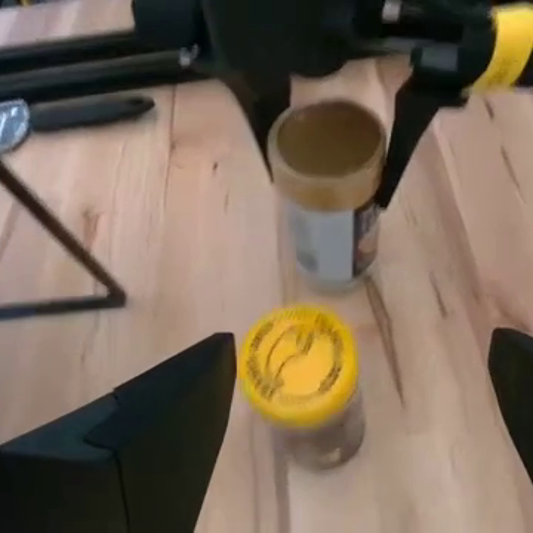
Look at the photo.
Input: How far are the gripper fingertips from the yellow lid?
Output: about 79 mm
